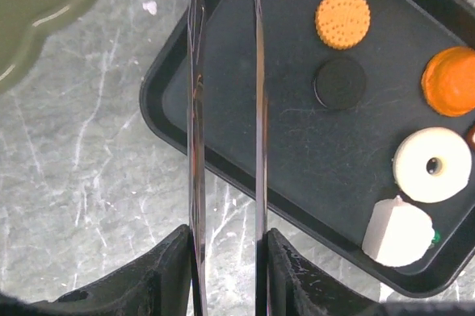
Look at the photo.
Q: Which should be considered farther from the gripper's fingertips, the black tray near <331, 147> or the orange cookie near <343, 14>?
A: the orange cookie
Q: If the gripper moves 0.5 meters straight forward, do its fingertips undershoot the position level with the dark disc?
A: no
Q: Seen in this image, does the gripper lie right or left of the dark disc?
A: left
